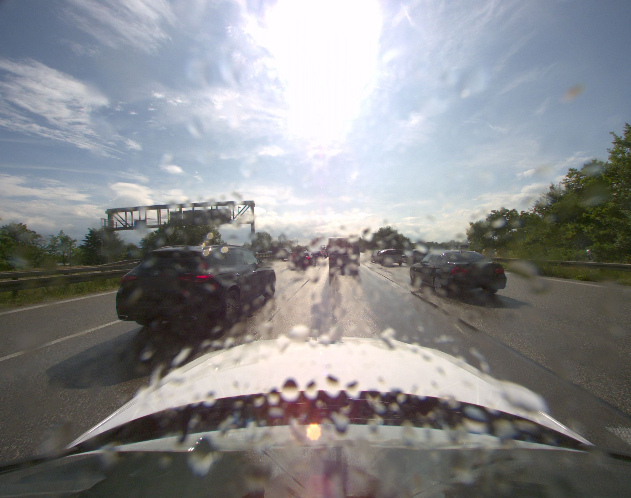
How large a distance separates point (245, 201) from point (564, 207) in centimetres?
3026

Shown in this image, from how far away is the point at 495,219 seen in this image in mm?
28852

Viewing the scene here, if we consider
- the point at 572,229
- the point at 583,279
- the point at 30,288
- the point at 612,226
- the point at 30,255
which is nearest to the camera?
the point at 30,288

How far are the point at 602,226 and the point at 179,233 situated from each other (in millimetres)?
59956

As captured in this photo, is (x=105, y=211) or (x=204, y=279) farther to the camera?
(x=105, y=211)

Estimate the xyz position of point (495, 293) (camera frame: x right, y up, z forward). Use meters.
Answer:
(5.39, -1.40, 7.26)

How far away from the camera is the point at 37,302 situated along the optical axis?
7.42 metres

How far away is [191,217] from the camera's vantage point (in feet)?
105

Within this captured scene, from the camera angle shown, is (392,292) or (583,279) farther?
(583,279)

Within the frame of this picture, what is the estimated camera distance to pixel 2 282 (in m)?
7.93

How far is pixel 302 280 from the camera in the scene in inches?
446

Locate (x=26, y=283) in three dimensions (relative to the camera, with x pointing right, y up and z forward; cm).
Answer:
(-906, -110, 729)

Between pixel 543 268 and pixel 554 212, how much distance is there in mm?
7334

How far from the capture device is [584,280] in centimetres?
1031

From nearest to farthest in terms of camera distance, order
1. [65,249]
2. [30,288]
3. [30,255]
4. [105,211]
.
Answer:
[30,288] < [105,211] < [30,255] < [65,249]

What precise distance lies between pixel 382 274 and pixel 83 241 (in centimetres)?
5368

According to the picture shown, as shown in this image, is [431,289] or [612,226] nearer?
[431,289]

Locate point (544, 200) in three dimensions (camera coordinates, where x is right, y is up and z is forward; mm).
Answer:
(17922, 3684, 18808)

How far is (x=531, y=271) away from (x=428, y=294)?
36.2 feet

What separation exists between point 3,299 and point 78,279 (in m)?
1.80

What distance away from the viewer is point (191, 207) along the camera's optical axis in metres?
32.0

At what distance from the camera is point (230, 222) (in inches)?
1203

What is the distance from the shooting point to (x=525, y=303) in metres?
6.15
